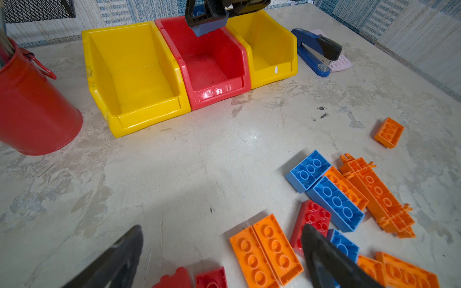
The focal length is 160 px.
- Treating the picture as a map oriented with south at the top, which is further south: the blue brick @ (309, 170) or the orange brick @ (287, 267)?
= the blue brick
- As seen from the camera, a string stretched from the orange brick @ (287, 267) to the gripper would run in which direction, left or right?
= left
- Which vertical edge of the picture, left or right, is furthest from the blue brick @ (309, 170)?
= left
